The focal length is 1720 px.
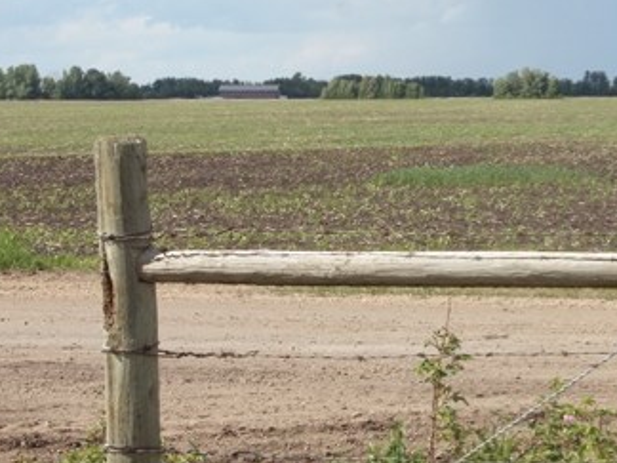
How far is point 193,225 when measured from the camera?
956 inches

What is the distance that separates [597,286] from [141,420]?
1538 mm

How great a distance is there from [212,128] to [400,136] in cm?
1415

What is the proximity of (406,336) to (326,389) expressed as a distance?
2021mm

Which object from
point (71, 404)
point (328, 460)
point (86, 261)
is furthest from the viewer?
point (86, 261)

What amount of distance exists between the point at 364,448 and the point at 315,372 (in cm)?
237

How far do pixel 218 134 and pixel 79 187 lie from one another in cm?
3280

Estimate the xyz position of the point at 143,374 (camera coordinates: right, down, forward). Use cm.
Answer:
(-53, 46, 561)

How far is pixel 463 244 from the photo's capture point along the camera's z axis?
66.3ft

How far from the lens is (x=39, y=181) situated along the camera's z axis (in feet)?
120

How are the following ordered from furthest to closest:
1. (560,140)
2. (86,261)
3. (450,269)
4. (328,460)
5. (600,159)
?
(560,140) > (600,159) > (86,261) > (328,460) > (450,269)

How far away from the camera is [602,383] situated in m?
10.8

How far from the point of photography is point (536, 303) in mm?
14242

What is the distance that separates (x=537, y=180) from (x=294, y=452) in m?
23.8

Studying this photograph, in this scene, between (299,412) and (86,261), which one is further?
(86,261)

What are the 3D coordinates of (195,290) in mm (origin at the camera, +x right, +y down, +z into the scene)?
(-1001, 525, 15371)

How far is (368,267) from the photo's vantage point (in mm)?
5369

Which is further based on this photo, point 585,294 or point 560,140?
point 560,140

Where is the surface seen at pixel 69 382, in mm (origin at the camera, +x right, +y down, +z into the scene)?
(-1561, 988, 11409)

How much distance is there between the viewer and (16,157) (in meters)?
49.6

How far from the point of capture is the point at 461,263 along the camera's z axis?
5.25 m

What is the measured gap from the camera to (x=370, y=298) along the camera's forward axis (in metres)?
14.6
